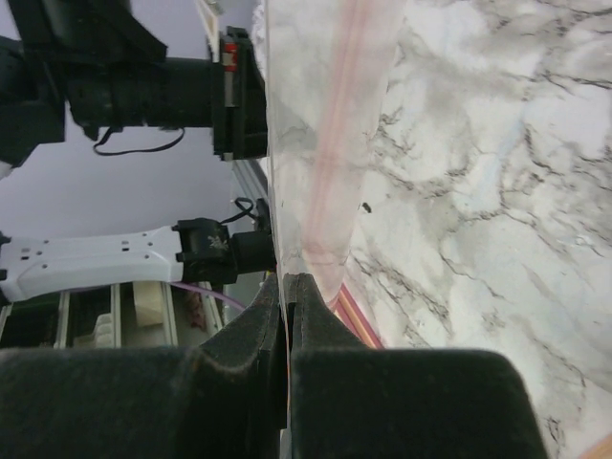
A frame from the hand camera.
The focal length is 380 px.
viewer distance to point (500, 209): 21.2 cm.
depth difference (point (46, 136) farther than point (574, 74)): 10.8 cm.
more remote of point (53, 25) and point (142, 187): Point (142, 187).
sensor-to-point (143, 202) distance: 77.7 cm.
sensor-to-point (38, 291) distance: 43.3 cm.
